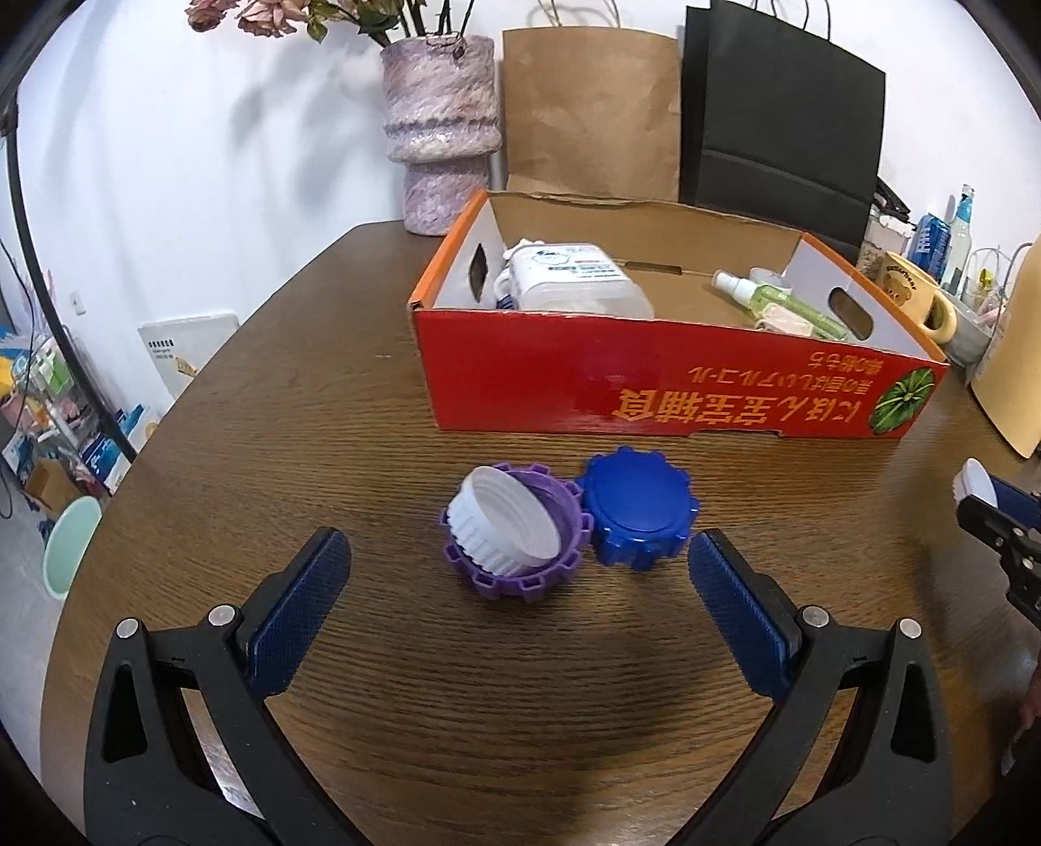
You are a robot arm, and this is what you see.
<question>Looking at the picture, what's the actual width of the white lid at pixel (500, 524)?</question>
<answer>approximately 3.6cm</answer>
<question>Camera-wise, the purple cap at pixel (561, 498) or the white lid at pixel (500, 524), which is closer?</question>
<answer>the white lid</answer>
